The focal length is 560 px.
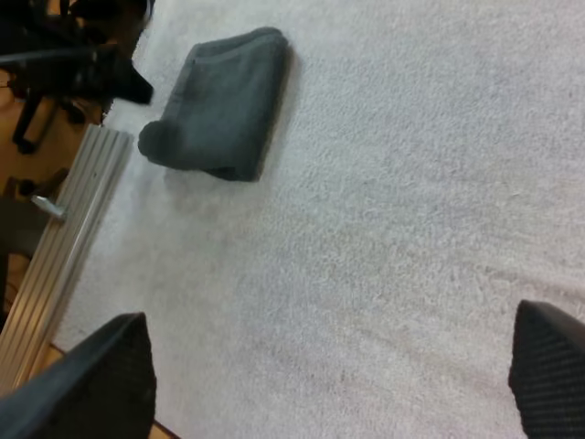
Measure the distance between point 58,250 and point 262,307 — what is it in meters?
0.324

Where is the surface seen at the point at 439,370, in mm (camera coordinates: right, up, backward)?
(93, -95, -372)

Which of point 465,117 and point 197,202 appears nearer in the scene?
point 465,117

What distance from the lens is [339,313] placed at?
16.91 inches

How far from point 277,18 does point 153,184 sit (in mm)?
220

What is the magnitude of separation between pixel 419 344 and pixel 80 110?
1998mm

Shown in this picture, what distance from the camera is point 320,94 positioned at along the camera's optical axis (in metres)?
0.509

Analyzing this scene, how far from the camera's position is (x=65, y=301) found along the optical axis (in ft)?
2.115

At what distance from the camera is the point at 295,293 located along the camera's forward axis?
18.10 inches

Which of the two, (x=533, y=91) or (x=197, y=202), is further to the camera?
(x=197, y=202)

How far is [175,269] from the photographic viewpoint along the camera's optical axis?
553 millimetres

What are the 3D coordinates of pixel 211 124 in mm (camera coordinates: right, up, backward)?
(-86, 102, -551)

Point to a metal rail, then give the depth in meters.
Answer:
(64, 246), 0.665 meters

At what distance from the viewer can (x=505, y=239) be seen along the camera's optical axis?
1.227 ft

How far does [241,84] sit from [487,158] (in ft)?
0.844

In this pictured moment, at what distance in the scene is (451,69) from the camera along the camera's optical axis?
43.7 cm

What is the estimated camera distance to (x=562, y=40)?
1.283ft
